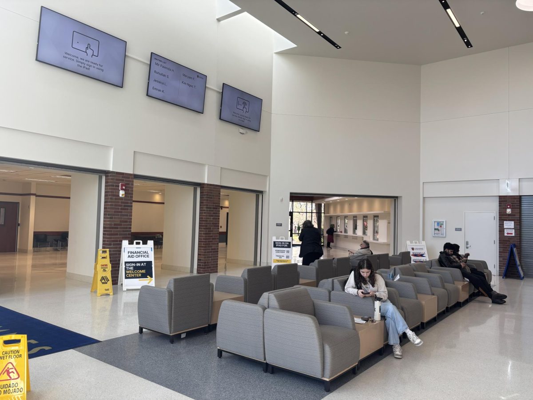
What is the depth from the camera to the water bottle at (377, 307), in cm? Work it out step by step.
Edges: (377, 297), (377, 321)
Physical size across the view ≈ 28.0 cm
Size in the image = 321 - 297 = 24 px
Focal length ≈ 390 px
Distance = focal length * physical size / size in the image = 390 * 28.0 / 24 = 455.0 cm
